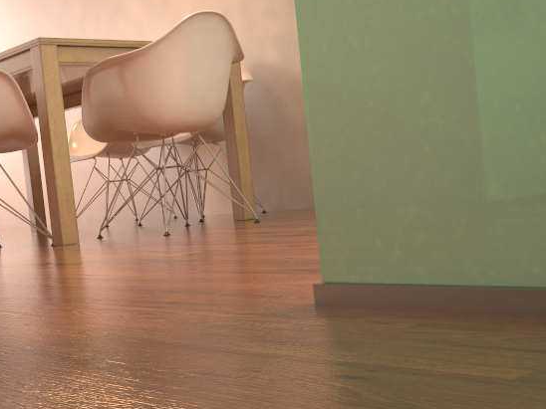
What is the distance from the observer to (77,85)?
4.68 m

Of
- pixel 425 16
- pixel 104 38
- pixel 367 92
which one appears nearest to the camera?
pixel 425 16

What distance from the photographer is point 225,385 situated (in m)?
0.74

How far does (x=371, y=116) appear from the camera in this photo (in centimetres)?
108

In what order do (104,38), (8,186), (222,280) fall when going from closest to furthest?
(222,280), (104,38), (8,186)

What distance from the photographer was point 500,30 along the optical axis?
0.94m

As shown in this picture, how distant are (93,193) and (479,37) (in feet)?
18.6

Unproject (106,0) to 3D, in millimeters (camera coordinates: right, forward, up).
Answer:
(-1148, 6054, 1403)

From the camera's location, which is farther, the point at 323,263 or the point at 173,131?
the point at 173,131

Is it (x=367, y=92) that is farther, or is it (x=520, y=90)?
(x=367, y=92)

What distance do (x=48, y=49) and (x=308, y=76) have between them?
8.09 feet

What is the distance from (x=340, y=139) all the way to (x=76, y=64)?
101 inches

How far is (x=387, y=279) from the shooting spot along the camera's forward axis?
109cm

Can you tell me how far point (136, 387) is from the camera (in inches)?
30.2

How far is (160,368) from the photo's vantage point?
839 millimetres

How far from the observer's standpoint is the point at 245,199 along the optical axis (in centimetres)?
375

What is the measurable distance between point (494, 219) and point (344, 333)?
0.21m

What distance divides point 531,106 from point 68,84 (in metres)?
3.95

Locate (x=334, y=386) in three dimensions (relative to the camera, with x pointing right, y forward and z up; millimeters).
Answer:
(49, 702, -146)

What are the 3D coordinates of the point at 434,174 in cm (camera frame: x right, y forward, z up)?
(19, 102, 3)

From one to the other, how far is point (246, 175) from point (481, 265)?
311cm

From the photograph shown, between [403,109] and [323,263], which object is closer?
[403,109]

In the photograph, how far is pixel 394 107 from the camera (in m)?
1.06
